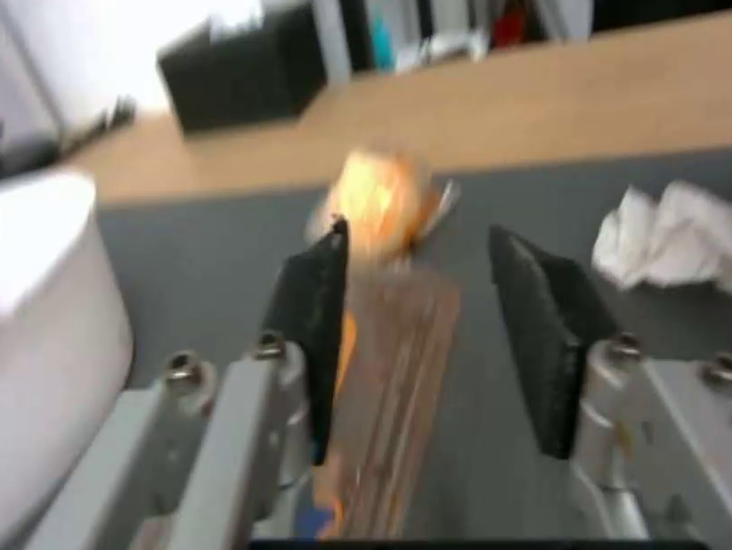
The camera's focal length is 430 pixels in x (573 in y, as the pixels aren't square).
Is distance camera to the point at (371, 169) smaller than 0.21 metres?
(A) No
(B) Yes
(A)
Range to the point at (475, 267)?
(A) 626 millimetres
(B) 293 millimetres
(B)
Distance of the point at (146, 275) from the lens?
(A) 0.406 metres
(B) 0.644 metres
(A)
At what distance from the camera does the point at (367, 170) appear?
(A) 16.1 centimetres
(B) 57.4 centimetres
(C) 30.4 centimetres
(C)
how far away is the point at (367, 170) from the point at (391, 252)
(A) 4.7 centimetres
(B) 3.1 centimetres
(A)
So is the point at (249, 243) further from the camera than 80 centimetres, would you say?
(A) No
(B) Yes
(A)
